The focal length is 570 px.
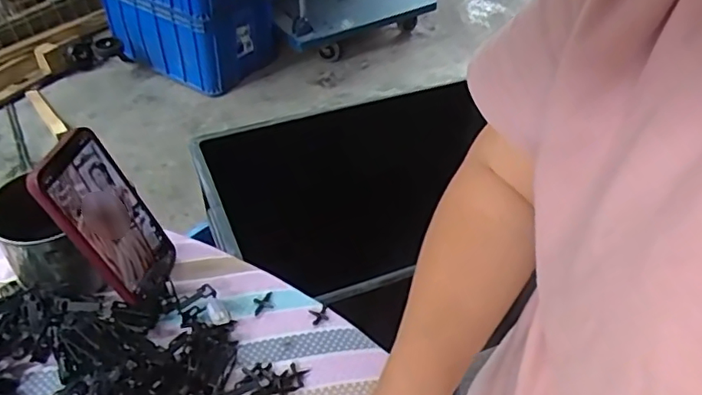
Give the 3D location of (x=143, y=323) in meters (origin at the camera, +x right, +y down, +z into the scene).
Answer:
(-0.185, 0.112, 0.509)

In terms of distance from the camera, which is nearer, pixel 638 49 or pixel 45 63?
pixel 638 49

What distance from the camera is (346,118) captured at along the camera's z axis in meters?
1.132

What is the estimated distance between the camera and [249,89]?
2407mm

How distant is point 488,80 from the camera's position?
0.321m

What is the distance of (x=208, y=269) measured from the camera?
1.851 ft

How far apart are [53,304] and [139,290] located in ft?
0.240

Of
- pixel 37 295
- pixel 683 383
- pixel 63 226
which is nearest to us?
pixel 683 383

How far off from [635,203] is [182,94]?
233.1 cm

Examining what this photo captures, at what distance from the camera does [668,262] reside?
0.614 ft

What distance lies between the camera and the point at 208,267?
1.855 ft

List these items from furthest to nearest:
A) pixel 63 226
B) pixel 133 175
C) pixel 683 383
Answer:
pixel 133 175, pixel 63 226, pixel 683 383

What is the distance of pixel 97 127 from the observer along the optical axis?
7.180ft

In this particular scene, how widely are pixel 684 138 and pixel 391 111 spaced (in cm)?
97.7

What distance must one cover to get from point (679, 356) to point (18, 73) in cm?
283.6

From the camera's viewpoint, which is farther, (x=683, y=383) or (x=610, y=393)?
(x=610, y=393)

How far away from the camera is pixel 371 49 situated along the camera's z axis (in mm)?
2681

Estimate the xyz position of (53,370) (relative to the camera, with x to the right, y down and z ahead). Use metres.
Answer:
(-0.248, 0.145, 0.477)

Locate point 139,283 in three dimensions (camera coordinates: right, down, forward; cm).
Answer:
(-19.1, 7.8, 51.6)

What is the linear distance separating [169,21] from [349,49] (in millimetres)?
822

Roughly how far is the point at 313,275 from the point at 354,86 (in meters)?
1.044

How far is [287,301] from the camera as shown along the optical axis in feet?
1.768

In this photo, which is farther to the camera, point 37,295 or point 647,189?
point 37,295
